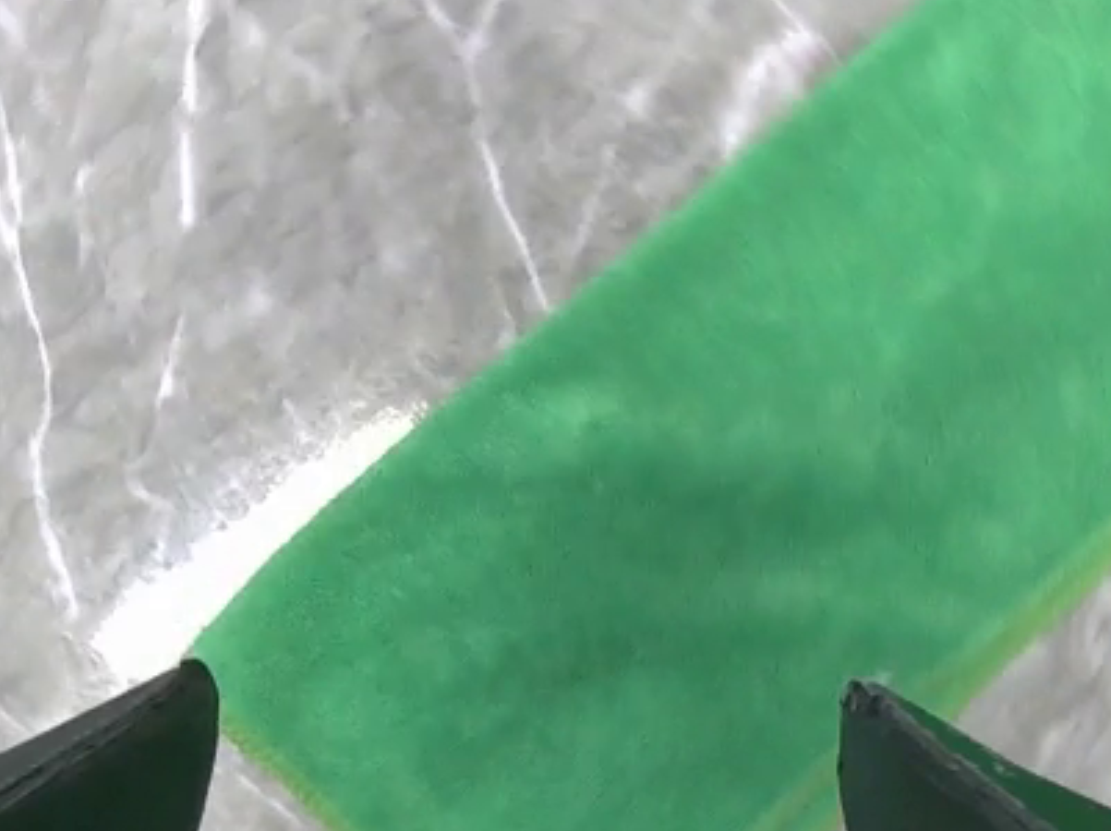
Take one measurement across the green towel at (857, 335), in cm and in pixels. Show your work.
Actual size: about 14.9 cm
Endpoints: (717, 180), (1087, 589)
Size in the image = sqrt((1087 - 717)^2 + (589 - 180)^2) = 552 px
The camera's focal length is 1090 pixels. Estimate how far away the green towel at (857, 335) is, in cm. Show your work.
Distance = focal length * actual size / size in the image = 1090 * 14.9 / 552 = 29.4 cm
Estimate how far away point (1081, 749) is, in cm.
29.8
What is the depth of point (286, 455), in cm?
28.0
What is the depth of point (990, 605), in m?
0.29
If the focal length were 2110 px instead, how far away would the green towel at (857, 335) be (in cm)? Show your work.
Distance = focal length * actual size / size in the image = 2110 * 14.9 / 552 = 57.0 cm
